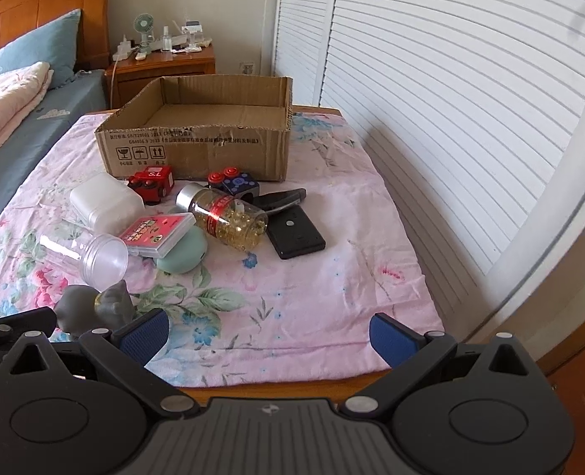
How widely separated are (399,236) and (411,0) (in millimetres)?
455

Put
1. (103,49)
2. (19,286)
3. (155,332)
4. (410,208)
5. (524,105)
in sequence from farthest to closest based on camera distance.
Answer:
(103,49)
(410,208)
(524,105)
(19,286)
(155,332)

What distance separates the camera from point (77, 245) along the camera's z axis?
0.946ft

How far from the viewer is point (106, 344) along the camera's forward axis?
0.239ft

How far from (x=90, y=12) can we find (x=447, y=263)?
1594 millimetres

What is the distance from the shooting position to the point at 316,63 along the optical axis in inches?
37.04

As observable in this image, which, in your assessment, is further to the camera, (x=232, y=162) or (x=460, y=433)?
(x=232, y=162)

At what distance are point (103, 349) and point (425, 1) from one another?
621 millimetres

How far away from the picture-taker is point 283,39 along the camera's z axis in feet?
4.187

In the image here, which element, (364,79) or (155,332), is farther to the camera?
(364,79)

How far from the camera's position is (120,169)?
367 mm

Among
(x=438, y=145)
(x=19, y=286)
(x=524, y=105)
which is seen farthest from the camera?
(x=438, y=145)

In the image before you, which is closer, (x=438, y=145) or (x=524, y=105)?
(x=524, y=105)

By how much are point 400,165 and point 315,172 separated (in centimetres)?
25.6

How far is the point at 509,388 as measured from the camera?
0.177 feet

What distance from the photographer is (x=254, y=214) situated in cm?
29.3

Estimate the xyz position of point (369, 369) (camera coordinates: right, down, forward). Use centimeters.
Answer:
(6.1, 10.3, 22.6)

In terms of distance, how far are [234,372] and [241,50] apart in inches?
65.31

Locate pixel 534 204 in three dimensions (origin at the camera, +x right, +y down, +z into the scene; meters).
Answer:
(0.308, -0.042, 0.308)

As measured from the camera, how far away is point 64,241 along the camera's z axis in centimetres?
29.1

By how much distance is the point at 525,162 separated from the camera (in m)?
0.312

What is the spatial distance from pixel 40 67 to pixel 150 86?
86.9 cm

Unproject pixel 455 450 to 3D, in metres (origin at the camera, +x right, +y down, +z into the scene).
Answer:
(0.030, 0.037, 0.040)
